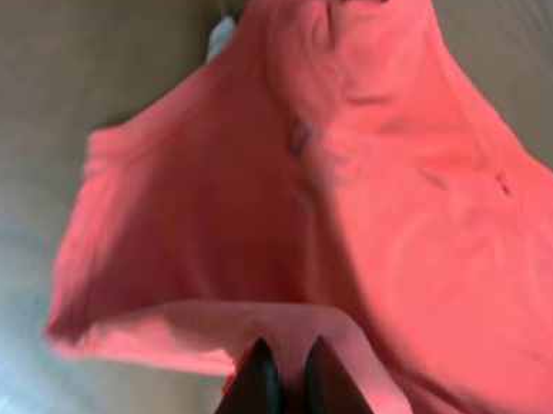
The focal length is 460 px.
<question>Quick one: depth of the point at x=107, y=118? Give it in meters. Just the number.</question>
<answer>0.274</answer>
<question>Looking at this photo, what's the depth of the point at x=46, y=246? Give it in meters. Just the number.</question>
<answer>0.263</answer>
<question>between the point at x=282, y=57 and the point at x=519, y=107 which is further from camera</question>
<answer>point at x=519, y=107</answer>
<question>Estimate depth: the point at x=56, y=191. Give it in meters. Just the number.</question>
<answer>0.264</answer>
